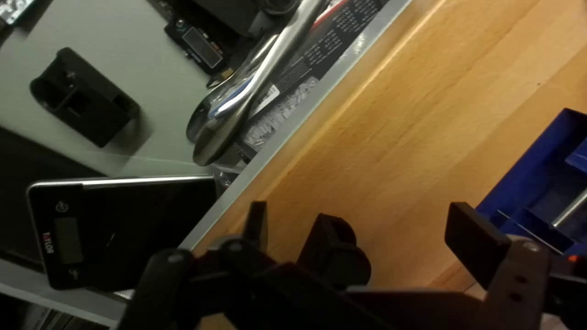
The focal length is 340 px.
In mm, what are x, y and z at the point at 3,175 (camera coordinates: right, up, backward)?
(-294, -9, -339)

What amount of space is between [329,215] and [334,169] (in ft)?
0.140

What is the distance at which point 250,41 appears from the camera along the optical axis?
0.326m

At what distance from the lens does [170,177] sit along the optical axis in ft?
1.249

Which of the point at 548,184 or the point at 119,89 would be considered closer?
the point at 548,184

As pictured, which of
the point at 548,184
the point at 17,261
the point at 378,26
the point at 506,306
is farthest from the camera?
the point at 17,261

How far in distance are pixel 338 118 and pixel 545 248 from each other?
155 mm

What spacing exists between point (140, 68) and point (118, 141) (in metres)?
0.088

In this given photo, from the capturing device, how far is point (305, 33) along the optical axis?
0.326 m

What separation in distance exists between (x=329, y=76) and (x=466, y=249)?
0.634ft

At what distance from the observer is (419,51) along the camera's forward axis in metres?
0.234

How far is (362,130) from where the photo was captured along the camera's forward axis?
25.4 cm

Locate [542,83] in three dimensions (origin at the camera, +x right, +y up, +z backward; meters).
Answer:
(0.194, 0.066, -0.264)

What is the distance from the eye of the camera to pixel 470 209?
14.6 centimetres

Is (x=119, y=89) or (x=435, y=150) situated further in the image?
(x=119, y=89)

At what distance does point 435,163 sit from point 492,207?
3.22 inches

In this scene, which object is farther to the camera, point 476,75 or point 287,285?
point 476,75

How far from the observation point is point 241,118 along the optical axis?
1.106 feet

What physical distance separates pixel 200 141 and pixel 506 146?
0.921 ft

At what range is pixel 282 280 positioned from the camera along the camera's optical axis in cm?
9.1

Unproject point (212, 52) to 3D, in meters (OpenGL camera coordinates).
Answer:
(-0.083, 0.115, -0.336)

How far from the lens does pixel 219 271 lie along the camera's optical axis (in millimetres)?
111

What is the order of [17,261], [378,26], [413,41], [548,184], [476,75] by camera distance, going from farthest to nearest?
[17,261] → [548,184] → [378,26] → [476,75] → [413,41]
